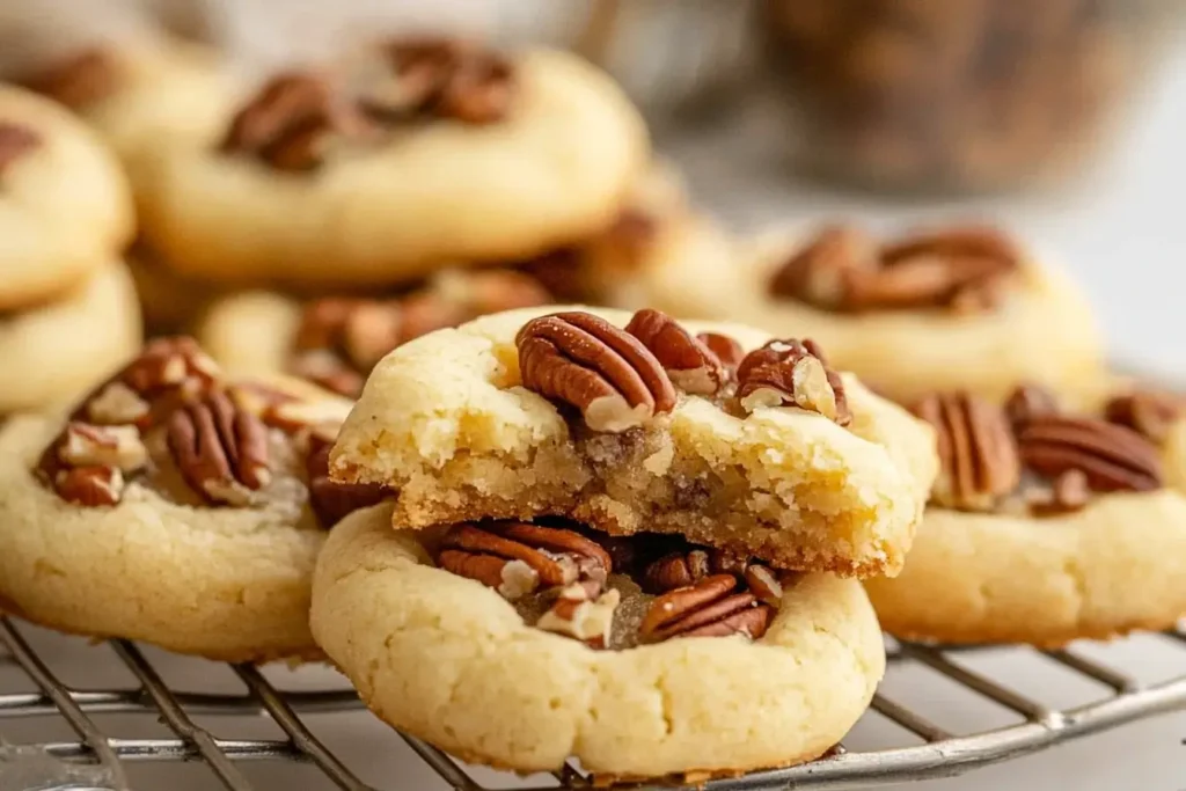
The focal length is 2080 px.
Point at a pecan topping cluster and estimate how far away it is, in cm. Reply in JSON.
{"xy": [593, 586], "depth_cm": 22.7}
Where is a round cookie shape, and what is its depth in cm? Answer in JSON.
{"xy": [653, 462], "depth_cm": 23.1}
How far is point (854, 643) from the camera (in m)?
0.231
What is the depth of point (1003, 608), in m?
0.260
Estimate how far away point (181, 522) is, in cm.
25.5
